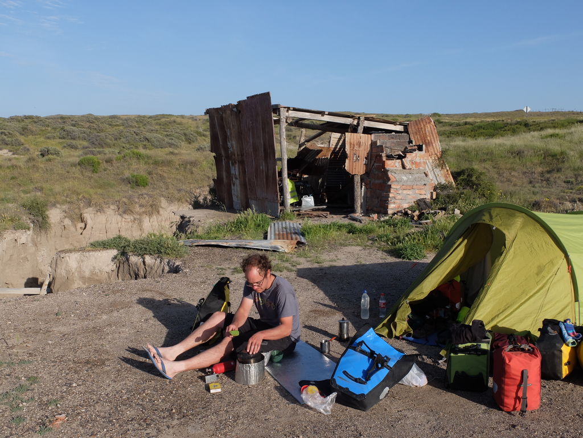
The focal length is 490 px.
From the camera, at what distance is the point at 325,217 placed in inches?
530

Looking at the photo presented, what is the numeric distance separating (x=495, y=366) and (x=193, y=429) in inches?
95.9

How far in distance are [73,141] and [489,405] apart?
3408 centimetres

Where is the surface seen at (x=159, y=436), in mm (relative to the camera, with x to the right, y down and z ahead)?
(-981, 1609, 3621)

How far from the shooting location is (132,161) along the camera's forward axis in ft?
74.4

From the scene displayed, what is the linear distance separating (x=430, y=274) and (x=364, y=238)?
499 cm

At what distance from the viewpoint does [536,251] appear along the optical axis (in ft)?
16.9

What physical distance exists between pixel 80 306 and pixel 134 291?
85cm

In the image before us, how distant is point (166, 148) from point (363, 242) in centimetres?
2482

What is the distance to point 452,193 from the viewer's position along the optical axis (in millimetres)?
12938

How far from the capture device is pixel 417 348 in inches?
207

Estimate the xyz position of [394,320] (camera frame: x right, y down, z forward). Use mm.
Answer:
(1168, 1149, 5523)

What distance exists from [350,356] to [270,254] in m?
5.39

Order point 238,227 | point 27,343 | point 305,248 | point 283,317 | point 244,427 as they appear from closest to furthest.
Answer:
point 244,427
point 283,317
point 27,343
point 305,248
point 238,227

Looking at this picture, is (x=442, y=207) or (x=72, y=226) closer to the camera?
(x=442, y=207)

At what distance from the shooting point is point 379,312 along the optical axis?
6332mm

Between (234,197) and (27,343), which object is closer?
(27,343)

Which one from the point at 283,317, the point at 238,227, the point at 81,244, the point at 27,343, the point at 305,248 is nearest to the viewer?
the point at 283,317

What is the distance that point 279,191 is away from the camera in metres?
13.3

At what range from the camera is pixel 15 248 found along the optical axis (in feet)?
40.4

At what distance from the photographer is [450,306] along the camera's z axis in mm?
5902

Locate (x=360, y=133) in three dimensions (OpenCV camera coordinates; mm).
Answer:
(1882, -2335, 13406)

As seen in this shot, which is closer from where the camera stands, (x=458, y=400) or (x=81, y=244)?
(x=458, y=400)
